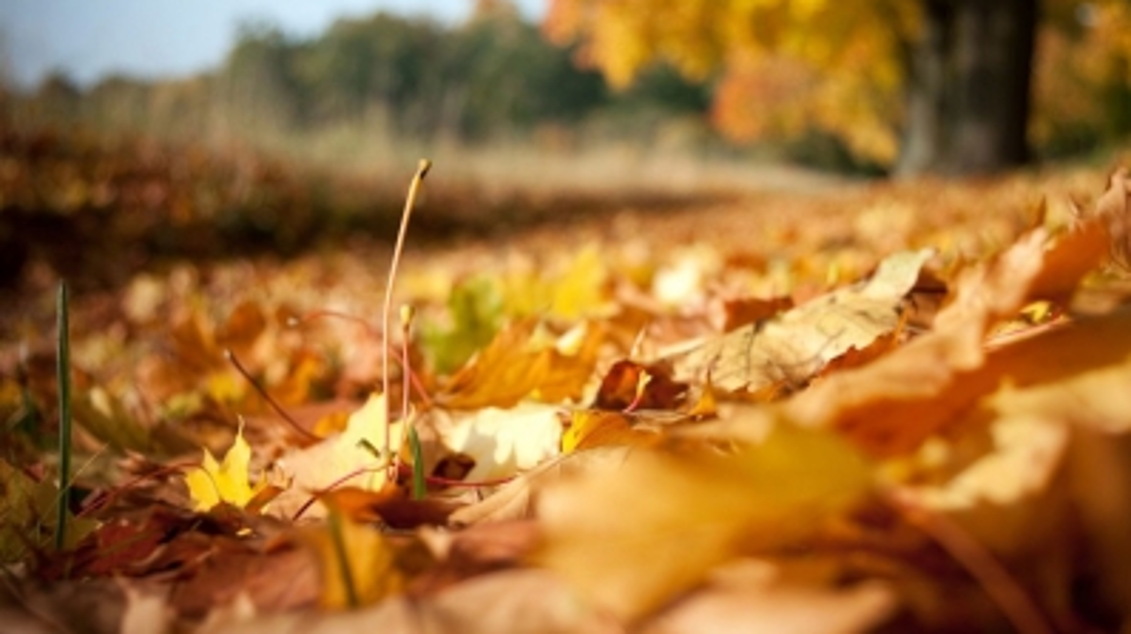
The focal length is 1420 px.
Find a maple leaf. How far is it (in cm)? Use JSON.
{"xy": [694, 513], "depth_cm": 33.5}
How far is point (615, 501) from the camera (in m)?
0.33
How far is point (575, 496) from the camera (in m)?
0.33
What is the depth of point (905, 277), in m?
0.57
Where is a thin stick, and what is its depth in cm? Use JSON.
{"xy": [390, 294], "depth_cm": 52.6}
